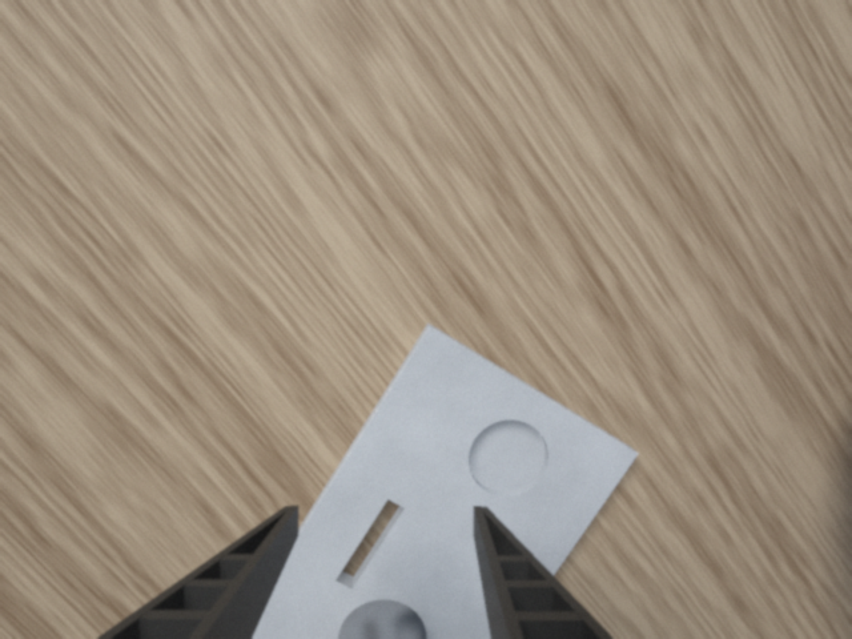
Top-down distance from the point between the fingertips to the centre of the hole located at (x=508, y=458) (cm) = 5.3
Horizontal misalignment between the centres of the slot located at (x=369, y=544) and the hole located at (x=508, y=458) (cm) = 7.0
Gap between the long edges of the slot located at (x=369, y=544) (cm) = 0.8
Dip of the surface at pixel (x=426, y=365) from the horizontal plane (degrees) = 0
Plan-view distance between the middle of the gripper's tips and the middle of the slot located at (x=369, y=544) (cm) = 5.7
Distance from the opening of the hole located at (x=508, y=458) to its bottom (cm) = 0.5
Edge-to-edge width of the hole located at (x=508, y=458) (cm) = 3.4
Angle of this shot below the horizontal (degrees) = 81
